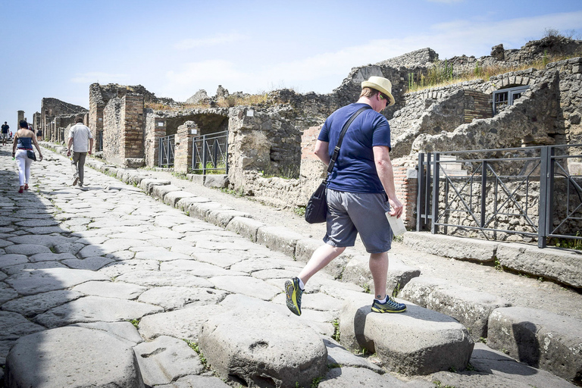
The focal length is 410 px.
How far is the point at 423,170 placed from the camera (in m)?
6.30

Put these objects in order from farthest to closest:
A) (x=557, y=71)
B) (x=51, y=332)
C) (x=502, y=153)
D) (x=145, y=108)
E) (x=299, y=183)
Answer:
(x=145, y=108) → (x=557, y=71) → (x=502, y=153) → (x=299, y=183) → (x=51, y=332)

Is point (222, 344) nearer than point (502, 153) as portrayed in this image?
Yes

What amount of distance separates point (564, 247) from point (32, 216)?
746 cm

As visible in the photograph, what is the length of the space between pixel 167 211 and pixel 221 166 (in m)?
5.18

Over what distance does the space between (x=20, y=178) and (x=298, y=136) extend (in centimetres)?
677

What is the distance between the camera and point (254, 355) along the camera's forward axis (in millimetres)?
1986

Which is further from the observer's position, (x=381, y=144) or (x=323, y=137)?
(x=323, y=137)

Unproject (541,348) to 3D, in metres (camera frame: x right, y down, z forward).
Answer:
(1.54, 0.95, 2.53)

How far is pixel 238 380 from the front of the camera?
6.73ft

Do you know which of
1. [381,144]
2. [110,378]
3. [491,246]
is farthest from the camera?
[491,246]

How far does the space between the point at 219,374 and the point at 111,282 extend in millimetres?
1755

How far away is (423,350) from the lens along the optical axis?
226 cm

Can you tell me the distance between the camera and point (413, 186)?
6379mm

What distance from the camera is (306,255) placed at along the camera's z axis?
4.74 m

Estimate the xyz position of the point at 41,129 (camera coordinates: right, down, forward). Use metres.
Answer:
(-25.15, -6.53, 41.53)

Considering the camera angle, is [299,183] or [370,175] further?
[299,183]

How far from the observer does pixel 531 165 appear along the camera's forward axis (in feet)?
33.3

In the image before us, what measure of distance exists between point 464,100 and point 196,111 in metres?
9.81

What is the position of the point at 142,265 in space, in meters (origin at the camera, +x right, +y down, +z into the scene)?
(-1.45, 0.70, 4.03)

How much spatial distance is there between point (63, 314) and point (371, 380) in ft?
6.37

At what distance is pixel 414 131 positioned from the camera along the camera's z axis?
10250 mm

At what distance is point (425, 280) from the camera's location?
11.2 feet
